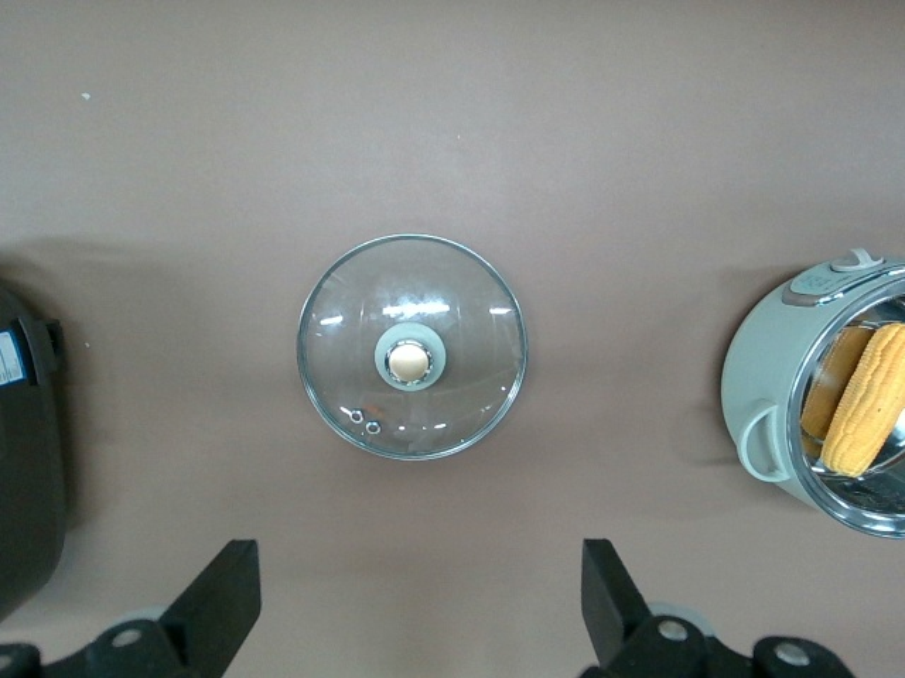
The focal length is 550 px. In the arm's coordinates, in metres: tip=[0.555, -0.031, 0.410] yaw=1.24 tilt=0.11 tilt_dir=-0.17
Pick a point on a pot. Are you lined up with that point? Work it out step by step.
Pot: pixel (771, 389)
Spot straight below the gripper: (440, 327)
Gap right in the picture ≈ 0.303 m
Gap up in the picture ≈ -0.049 m
Picture right, in the arm's axes = (cos(yaw), sin(yaw)) = (cos(1.24), sin(1.24)) = (0.325, 0.946)
Picture up, in the arm's axes = (-sin(yaw), cos(yaw)) = (-0.946, 0.325)
Move = gap right × picture right + gap up × picture up = 0.303 × (0.325, 0.946) + (-0.049) × (-0.946, 0.325) = (0.145, 0.271) m
New position = tip + move = (0.555, -0.031) + (0.145, 0.271) = (0.700, 0.240) m
Distance to move = √(0.145² + 0.271²) = 0.307 m
Lined up (within 0.02 m)? 0.307 ≥ 0.02, so no
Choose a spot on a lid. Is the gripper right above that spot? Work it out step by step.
Lid: pixel (412, 349)
Spot straight below the gripper: (440, 327)
Gap right in the picture ≈ -0.026 m
Gap up in the picture ≈ -0.011 m
Picture right, in the arm's axes = (cos(yaw), sin(yaw)) = (cos(1.24), sin(1.24)) = (0.325, 0.946)
Picture up, in the arm's axes = (-sin(yaw), cos(yaw)) = (-0.946, 0.325)
Move = gap right × picture right + gap up × picture up = -0.026 × (0.325, 0.946) + (-0.011) × (-0.946, 0.325) = (0.002, -0.028) m
New position = tip + move = (0.555, -0.031) + (0.002, -0.028) = (0.557, -0.059) m
Distance to move = √(0.002² + (-0.028)²) = 0.028 m
Lined up (within 0.02 m)? 0.028 ≥ 0.02, so no
